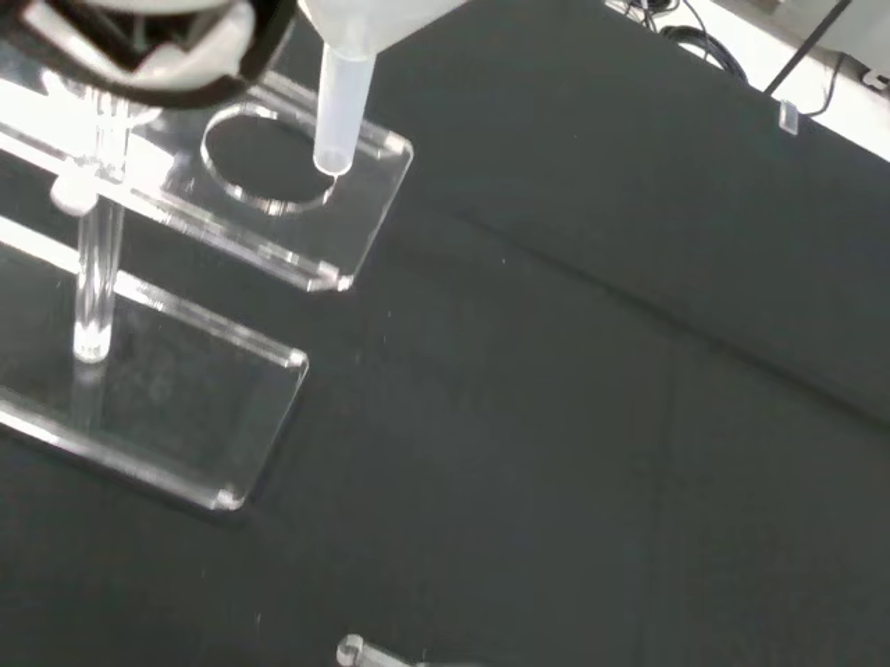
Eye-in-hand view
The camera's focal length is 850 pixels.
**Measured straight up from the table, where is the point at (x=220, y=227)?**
Its height is 18.4 centimetres.

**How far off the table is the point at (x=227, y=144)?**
Its height is 18.3 centimetres.

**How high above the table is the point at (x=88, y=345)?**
It's 1.7 centimetres up.

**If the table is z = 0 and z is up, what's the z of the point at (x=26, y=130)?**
Its height is 18.3 centimetres.

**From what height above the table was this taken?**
It's 40.2 centimetres up.

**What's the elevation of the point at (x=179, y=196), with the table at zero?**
Its height is 18.4 centimetres.

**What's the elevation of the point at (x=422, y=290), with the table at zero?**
It's 0.0 centimetres up.

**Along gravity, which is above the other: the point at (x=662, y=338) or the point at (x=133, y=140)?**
It's the point at (x=133, y=140).

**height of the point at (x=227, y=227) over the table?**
It's 18.5 centimetres up.

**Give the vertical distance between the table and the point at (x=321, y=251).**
It's 18.8 centimetres up.

